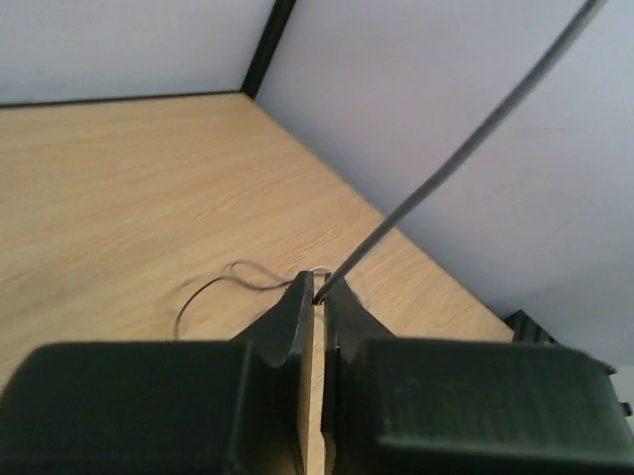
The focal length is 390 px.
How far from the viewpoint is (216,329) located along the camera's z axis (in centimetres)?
40.9

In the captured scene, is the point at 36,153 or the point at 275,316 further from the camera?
the point at 36,153

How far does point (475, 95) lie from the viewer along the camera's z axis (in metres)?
0.64

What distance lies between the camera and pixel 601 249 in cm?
62.0

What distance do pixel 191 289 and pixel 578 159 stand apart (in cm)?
59.6

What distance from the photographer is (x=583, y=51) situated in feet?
1.80

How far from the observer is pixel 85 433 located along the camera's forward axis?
0.099 feet

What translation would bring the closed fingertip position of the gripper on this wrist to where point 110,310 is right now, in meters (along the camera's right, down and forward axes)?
(-0.190, 0.050, 0.220)

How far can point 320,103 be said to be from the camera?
799 millimetres

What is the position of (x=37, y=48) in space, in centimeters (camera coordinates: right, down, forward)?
(-36.0, -24.7, 49.7)

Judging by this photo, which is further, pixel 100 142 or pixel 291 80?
pixel 291 80

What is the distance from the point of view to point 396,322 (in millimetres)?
547

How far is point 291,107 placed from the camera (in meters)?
0.84

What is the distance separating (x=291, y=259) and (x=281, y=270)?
0.03 m

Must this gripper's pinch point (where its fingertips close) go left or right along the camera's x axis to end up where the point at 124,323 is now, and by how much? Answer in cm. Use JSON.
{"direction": "left", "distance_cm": 17.6}

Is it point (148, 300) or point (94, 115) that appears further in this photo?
point (94, 115)

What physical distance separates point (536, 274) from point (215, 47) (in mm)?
719

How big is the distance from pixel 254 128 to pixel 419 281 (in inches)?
16.20

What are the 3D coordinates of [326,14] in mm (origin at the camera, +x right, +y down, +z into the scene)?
(20, -424, 726)

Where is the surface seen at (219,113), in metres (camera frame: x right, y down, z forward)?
(-0.177, -0.232, 0.711)

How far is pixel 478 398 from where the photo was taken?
31 mm

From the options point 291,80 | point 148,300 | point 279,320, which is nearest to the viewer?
point 279,320

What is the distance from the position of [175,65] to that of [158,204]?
0.33 m

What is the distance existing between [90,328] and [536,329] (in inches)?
28.02

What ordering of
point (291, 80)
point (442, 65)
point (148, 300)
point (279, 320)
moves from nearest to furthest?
1. point (279, 320)
2. point (148, 300)
3. point (442, 65)
4. point (291, 80)

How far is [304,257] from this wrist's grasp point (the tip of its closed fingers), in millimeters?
401

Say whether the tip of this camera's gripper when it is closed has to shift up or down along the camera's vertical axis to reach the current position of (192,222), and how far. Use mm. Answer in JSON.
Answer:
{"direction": "up", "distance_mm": 40}
